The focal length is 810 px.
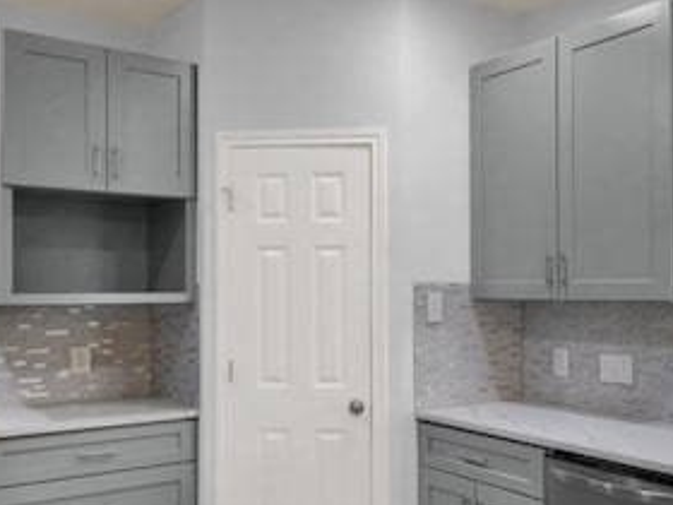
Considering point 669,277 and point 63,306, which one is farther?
point 63,306

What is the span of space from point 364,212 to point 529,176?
702 mm

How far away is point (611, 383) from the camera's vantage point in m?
3.21

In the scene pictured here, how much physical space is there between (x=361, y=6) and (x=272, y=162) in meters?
0.76

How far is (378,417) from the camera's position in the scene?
3.33 metres

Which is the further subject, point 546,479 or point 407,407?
point 407,407

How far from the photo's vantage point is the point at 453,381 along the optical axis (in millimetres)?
3464

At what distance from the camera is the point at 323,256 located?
3.43 m

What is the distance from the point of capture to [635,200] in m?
2.78

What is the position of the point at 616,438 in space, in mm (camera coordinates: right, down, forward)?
(959, 638, 2654)

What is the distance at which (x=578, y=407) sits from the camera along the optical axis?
334 cm

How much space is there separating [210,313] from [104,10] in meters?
1.53

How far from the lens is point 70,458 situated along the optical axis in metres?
3.31

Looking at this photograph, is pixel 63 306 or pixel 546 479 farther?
pixel 63 306

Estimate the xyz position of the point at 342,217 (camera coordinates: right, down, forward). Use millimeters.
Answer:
(35, -143, 3417)

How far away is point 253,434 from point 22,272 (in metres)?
1.30

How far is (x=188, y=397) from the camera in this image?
3.68 metres

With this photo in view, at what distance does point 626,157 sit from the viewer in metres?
2.81

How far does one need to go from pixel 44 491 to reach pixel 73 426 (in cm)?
26

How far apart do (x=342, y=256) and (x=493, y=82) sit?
3.20ft

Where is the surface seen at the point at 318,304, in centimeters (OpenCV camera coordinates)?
(-7, 22, 342)
